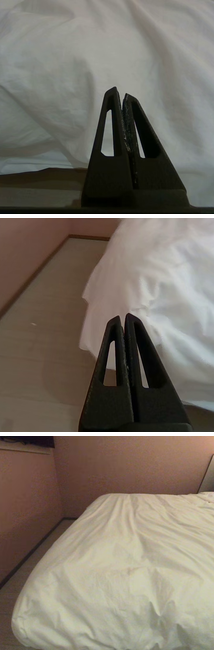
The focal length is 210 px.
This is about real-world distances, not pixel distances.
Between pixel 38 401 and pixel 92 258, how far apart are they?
1.451 m

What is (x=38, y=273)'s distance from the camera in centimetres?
162.1

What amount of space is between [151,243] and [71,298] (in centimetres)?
100.9

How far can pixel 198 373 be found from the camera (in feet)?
1.117

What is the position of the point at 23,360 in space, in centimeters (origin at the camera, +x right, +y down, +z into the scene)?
(-38.0, 16.0, 94.8)

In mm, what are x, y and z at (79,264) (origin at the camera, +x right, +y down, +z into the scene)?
(-235, -518, 1821)

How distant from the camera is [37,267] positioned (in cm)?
167.1

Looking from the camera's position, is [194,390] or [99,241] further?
[99,241]

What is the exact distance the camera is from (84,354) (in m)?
0.993

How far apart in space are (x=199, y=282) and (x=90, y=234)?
8.214 ft

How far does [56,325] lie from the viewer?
1150 mm

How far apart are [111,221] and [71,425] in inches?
92.64

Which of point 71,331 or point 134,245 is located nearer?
point 134,245

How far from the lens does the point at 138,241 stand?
0.449 m

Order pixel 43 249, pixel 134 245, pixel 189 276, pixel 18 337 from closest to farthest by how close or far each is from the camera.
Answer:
pixel 189 276
pixel 134 245
pixel 18 337
pixel 43 249

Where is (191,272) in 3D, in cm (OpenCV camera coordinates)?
(14.2, -8.8, 35.5)

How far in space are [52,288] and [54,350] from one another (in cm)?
60.7

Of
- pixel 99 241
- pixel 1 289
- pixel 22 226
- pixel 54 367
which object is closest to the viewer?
pixel 54 367

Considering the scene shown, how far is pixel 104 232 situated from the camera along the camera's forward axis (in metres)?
2.568

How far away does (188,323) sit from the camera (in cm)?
33.1

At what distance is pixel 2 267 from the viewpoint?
1205 mm

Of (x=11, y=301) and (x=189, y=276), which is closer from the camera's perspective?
(x=189, y=276)

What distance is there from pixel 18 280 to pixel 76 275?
1.444ft
